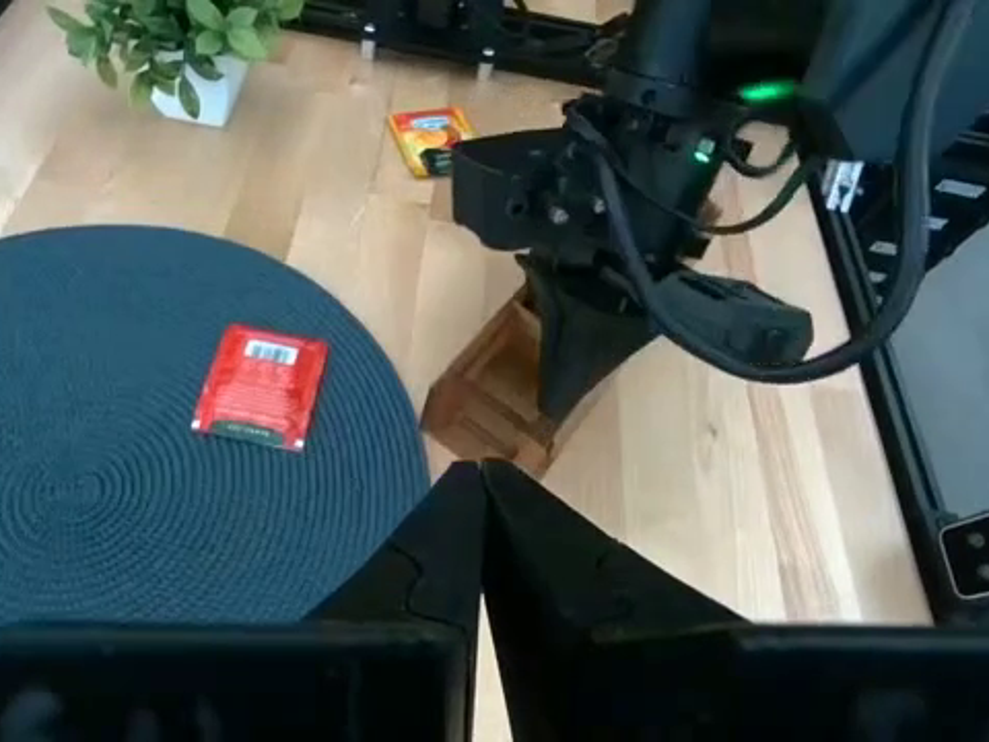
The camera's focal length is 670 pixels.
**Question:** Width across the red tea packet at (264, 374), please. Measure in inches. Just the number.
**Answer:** 2.6

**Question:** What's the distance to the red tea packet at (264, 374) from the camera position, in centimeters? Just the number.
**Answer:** 40.8

